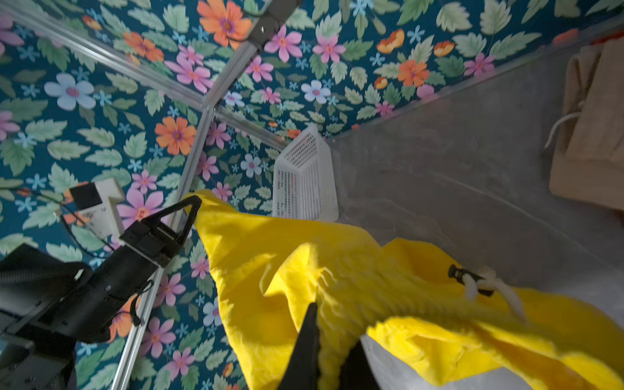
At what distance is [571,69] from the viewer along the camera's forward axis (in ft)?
1.037

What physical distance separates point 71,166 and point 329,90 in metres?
0.703

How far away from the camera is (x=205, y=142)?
781mm

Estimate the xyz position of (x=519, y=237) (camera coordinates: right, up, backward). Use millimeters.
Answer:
(324, -77, -367)

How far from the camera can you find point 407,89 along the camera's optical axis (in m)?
0.586

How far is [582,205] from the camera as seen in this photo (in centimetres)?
32.4

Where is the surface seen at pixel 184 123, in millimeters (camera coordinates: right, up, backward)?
(-484, 209, -740)

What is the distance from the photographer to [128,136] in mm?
638

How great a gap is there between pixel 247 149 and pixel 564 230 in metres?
0.907

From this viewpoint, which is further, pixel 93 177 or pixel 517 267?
pixel 93 177

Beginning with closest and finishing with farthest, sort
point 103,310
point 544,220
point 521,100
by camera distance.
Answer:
point 103,310
point 544,220
point 521,100

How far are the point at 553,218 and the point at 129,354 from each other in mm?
983

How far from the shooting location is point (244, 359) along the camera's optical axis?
0.143 metres

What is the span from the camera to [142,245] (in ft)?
0.935

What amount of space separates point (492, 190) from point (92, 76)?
1017 millimetres

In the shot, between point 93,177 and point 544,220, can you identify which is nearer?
point 544,220

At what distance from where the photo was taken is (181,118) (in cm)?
73.4
